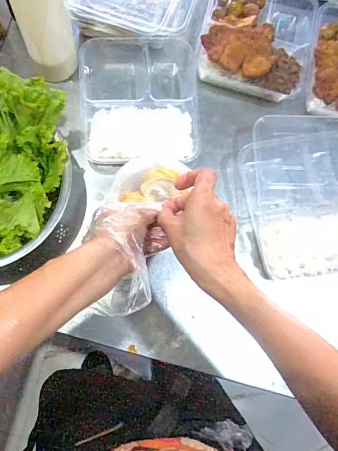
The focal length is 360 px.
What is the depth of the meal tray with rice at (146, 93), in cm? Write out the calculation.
Opposite edges: (120, 38), (120, 164)
Real span ≈ 20.6 cm
Span in the image = 164 - 38 = 126 px
Distance from the camera = focal length · real span / span in the image = 360 · 20.6 / 126 = 58.9 cm
